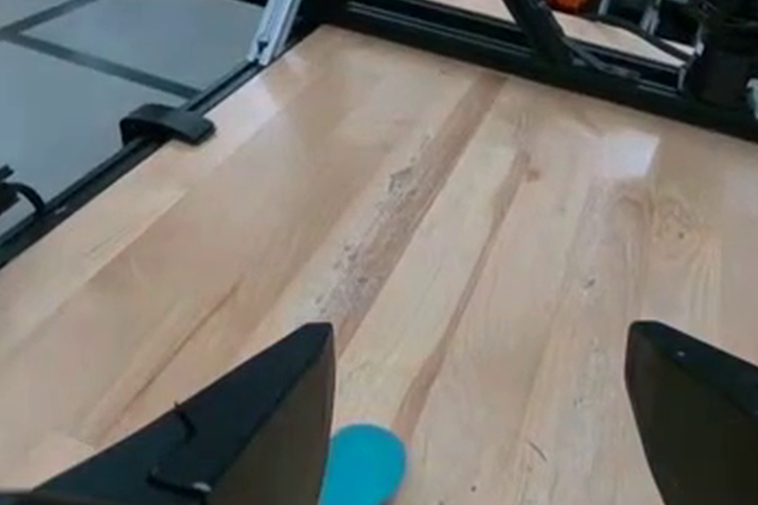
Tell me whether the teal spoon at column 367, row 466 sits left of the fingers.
yes
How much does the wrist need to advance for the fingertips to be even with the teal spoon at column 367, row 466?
0.15 m
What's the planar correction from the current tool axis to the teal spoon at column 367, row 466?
0.03 m left and 0.14 m down
